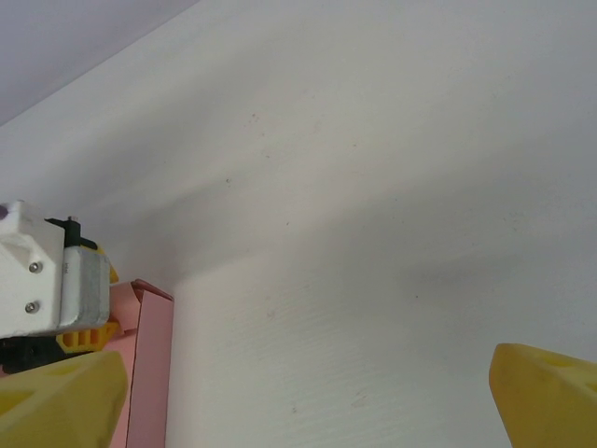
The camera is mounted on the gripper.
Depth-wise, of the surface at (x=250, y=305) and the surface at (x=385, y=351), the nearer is the surface at (x=385, y=351).
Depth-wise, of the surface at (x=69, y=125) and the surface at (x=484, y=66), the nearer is the surface at (x=484, y=66).
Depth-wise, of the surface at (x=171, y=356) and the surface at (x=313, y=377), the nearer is the surface at (x=313, y=377).
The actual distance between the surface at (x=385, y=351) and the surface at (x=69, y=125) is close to 51.4 cm.
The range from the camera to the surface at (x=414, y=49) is 30.5 cm.
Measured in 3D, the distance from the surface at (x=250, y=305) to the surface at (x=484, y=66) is 25.0 cm.
